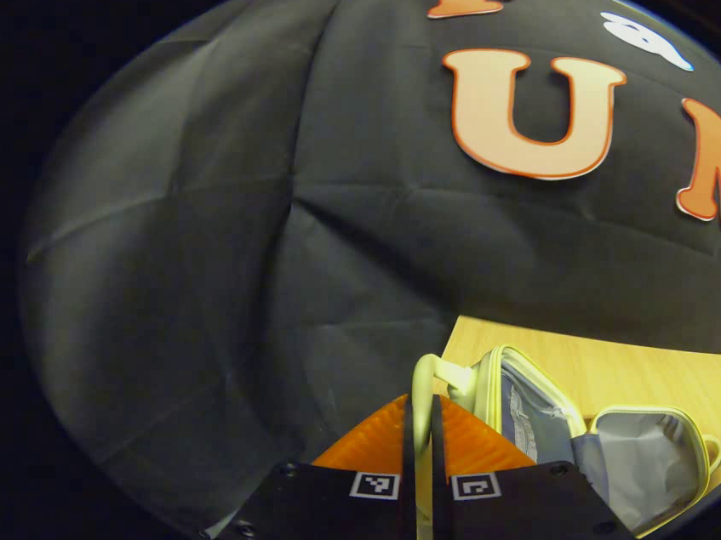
Find the distance between the spot at column 253, row 462 and the camera.
=> approximately 16.7 inches
How much more remote from the camera is the spot at column 434, row 217 than the spot at column 477, row 437?
=> approximately 6.3 inches
Which is the far one, the spot at column 506, row 473 or the spot at column 213, row 343?
=> the spot at column 213, row 343
What's the depth of the spot at column 236, row 372 in this frame?
=> approximately 15.9 inches
I'm checking: the spot at column 204, row 292 further than 10 inches from the camera? Reply YES or NO.
=> YES
